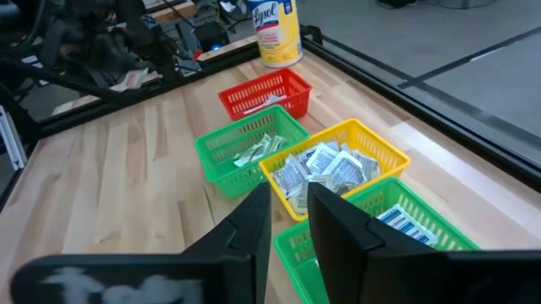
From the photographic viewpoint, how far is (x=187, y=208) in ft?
1.311

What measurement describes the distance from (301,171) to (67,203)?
41.4 centimetres

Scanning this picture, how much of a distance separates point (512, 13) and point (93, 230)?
3.202 metres

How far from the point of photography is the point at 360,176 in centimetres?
31.5

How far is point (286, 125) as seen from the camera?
16.69 inches

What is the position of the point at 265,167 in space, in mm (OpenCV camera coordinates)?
(-6, 22, 350)

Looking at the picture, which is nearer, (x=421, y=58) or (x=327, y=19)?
(x=421, y=58)

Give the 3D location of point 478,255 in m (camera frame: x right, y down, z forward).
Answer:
(0.028, 0.014, 0.037)

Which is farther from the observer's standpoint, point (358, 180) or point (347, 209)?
point (358, 180)

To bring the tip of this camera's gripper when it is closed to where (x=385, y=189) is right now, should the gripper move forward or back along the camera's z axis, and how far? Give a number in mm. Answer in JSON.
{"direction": "forward", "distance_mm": 184}

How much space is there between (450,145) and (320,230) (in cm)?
36.9

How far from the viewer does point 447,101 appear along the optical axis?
1659 millimetres

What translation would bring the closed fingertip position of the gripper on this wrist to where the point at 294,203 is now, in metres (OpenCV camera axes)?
(0.019, 0.044, 0.216)

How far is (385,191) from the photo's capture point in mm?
295

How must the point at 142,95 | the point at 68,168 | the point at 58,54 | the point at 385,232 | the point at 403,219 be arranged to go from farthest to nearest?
1. the point at 142,95
2. the point at 68,168
3. the point at 58,54
4. the point at 403,219
5. the point at 385,232

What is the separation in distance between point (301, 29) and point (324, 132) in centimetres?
47.1

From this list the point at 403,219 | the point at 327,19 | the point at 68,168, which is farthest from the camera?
the point at 327,19

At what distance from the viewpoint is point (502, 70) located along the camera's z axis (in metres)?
1.760

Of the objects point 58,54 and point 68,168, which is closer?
point 58,54

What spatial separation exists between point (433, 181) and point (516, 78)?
1.926 m

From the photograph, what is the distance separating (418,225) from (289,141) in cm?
21.2

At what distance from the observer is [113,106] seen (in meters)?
0.688

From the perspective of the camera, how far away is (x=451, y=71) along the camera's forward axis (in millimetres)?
1872

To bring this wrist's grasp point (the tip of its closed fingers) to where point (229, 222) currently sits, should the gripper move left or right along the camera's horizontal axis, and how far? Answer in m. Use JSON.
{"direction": "left", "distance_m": 0.021}

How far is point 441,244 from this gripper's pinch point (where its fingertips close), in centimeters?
21.8

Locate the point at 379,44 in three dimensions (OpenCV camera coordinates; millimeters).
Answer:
(971, -933, 2399)

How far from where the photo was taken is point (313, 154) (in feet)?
1.100
